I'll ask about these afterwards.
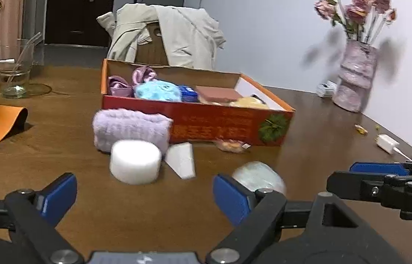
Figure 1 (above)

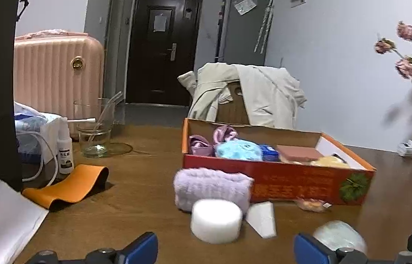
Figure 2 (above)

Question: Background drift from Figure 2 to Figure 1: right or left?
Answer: left

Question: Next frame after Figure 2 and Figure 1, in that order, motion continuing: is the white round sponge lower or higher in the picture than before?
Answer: higher

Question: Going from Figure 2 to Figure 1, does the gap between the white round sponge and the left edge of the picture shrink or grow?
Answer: shrink

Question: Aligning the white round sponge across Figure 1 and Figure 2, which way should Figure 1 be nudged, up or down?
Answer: down

